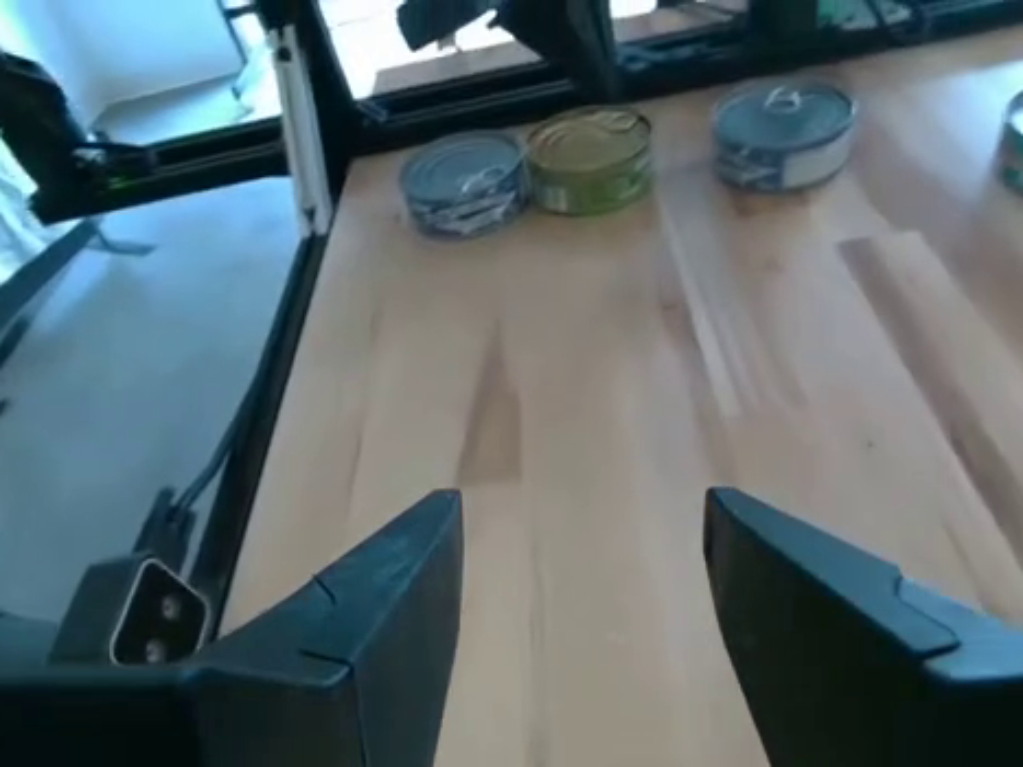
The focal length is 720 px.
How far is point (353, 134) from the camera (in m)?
0.571
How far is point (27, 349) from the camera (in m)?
1.995
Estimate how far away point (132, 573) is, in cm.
25.9
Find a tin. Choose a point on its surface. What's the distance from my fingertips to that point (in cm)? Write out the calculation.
Where the fingertips would meet: pixel (597, 517), depth ≈ 10.9 cm
Tin: pixel (783, 121), depth ≈ 43.8 cm
Ahead = object depth − fingertip depth = 43.8 − 10.9 = 32.9 cm
Right of the fingertips ≈ 14.7 cm
Down from the fingertips ≈ -18.8 cm
Total distance = √(ahead² + right² + down²) = √(32.9² + 14.7² + (-18.8)²) = 40.6 cm
